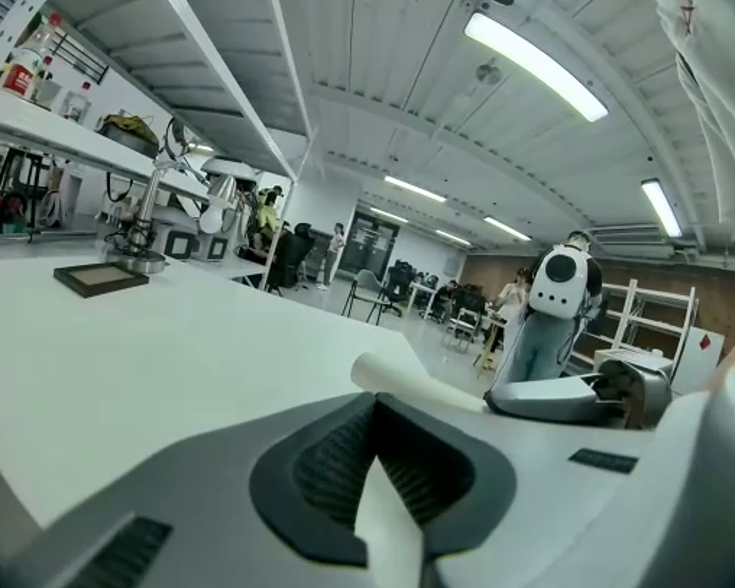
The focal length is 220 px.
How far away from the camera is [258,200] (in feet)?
4.020

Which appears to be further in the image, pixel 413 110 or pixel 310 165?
pixel 310 165

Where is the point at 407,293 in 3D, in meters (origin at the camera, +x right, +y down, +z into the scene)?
(0.751, -0.011, 4.082)

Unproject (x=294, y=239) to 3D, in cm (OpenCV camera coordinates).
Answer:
(-79.2, -58.2, 225.4)

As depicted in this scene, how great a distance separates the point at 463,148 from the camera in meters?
2.281

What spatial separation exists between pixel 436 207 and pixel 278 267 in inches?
125.88

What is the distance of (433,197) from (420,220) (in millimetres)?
531

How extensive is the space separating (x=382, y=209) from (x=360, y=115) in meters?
1.863

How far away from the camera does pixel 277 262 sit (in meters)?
2.247

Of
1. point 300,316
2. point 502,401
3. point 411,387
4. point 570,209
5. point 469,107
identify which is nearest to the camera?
point 502,401

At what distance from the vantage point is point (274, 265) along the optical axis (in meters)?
2.253

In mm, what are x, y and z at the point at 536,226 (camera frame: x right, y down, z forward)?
(3545, -1378, 3777)

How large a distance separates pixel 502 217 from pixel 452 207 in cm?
113.0

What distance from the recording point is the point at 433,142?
8.410 feet

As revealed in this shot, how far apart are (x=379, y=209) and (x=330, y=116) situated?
1.910 m

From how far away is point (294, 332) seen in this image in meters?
0.397

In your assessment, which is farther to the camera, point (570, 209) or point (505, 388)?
point (570, 209)

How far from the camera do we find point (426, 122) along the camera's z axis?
7.183 feet

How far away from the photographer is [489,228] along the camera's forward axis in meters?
4.037

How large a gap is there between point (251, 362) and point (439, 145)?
3.357 m

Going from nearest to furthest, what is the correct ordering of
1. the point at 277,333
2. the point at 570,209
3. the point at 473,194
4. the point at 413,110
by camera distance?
the point at 277,333, the point at 413,110, the point at 570,209, the point at 473,194

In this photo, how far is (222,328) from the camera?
30.9cm

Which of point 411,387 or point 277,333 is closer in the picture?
point 411,387
